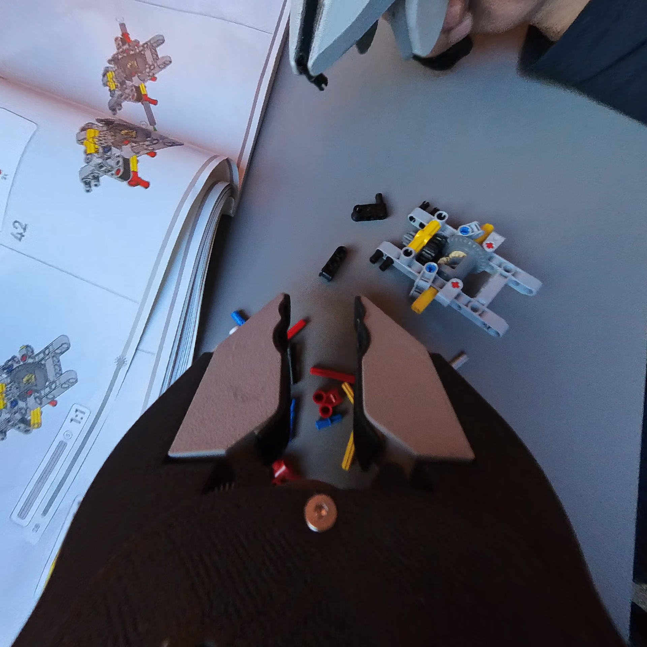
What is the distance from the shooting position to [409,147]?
191mm

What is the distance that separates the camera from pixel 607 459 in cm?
16.5

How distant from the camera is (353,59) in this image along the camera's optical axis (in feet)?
0.66

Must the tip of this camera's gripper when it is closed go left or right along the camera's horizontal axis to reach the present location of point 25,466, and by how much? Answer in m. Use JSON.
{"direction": "left", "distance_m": 0.154}

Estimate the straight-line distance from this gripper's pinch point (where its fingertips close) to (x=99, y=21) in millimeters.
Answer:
244

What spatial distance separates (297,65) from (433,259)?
0.11 m

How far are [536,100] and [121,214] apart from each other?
0.29 meters

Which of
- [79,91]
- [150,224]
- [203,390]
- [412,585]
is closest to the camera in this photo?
[412,585]

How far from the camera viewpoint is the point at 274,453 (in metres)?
0.07

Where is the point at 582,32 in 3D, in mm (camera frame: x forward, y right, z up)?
(171, 163, 184)

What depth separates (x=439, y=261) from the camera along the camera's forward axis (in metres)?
0.17

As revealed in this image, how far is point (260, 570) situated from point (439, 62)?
27.3cm

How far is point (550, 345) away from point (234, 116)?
255 millimetres

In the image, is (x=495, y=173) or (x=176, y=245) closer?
(x=176, y=245)

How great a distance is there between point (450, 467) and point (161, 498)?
0.06m

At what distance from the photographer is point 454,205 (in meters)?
0.19

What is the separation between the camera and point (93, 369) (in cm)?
14.4

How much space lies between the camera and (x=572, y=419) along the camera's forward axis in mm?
168

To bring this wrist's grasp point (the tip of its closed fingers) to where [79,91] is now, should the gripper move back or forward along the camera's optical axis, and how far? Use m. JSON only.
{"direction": "forward", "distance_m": 0.021}

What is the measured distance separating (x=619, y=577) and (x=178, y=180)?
32.3cm

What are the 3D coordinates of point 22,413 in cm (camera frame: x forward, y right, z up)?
(14.3, -15.9, -4.7)

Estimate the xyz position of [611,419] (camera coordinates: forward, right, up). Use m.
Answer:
(0.170, 0.180, -0.060)

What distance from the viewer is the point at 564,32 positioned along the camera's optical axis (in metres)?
0.17

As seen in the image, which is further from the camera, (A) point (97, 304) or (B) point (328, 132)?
(B) point (328, 132)

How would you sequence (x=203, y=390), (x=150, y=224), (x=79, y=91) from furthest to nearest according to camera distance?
1. (x=79, y=91)
2. (x=150, y=224)
3. (x=203, y=390)

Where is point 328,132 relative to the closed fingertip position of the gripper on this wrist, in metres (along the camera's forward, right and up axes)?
(0.037, 0.004, 0.118)

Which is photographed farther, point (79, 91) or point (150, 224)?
point (79, 91)
